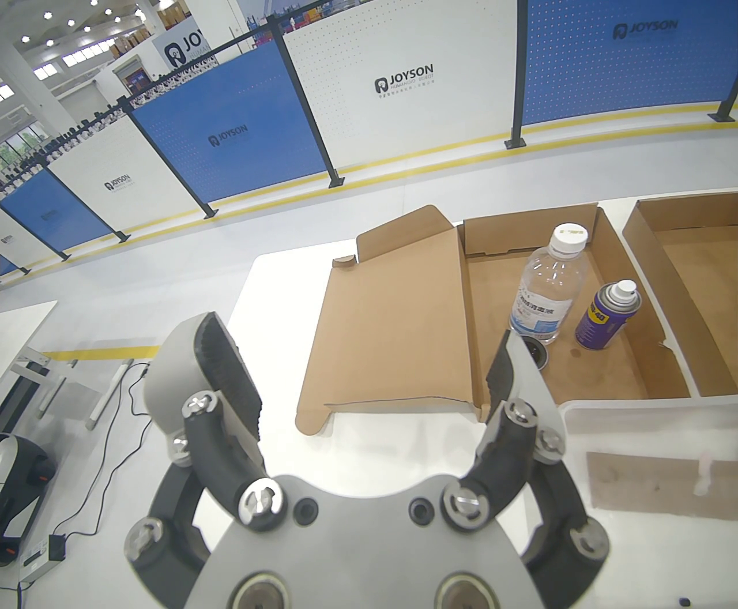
The distance from the camera to the blue spray can seen at (606,315) comes out to 30 cm.
The distance from the camera to the point at (150,284) comes out to 240 cm.
The distance from the camera to the point at (102,225) comes out to 329 cm.
The distance from the camera to the point at (569,446) comes out to 31 cm.
